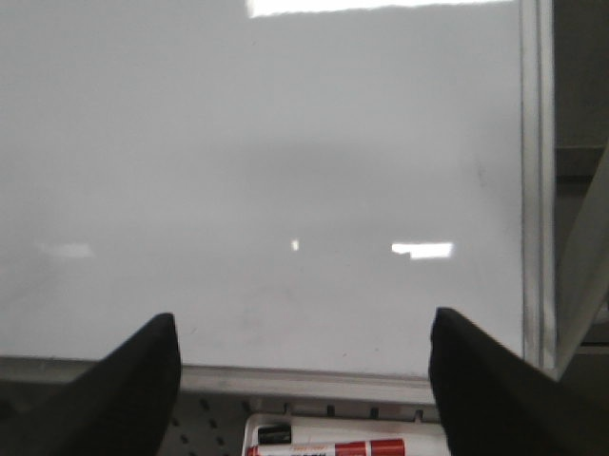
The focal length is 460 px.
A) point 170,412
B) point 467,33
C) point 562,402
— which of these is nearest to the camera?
point 562,402

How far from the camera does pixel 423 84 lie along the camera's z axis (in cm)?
31.4

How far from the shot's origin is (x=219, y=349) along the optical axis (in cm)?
32.9

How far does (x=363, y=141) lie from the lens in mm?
318

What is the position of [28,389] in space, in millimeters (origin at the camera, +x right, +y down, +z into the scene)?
(-212, 129, 355)

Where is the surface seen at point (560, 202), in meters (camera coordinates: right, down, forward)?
(0.167, -0.010, 0.311)

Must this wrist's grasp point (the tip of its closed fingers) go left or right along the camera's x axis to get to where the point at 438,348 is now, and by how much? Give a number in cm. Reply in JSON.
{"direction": "right", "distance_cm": 3.0}

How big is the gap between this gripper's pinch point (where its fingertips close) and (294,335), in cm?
21.4

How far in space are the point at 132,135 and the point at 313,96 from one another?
131 millimetres

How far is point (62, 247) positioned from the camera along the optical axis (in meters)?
0.336

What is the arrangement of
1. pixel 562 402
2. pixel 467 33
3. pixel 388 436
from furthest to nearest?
pixel 388 436, pixel 467 33, pixel 562 402

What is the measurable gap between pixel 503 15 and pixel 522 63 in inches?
1.32

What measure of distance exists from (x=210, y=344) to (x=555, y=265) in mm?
238

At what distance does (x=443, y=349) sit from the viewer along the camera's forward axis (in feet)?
0.355

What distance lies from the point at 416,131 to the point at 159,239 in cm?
19.4

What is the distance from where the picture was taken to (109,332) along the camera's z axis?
1.098ft

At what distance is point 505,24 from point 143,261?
0.294 meters

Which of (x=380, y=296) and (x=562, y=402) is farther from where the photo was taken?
(x=380, y=296)

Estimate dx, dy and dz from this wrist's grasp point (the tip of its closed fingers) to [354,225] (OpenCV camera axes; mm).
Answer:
(31, -27, 203)

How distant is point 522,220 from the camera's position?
0.310 meters

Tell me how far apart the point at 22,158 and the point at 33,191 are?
0.025 metres

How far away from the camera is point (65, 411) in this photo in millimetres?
73

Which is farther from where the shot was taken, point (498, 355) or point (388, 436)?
point (388, 436)

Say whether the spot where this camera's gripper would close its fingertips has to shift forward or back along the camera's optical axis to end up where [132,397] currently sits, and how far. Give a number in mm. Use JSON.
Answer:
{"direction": "back", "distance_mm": 30}

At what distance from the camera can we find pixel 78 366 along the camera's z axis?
337mm

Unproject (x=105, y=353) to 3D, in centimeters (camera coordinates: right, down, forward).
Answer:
(-14.5, 9.7, 33.6)

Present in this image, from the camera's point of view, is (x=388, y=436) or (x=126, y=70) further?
(x=388, y=436)
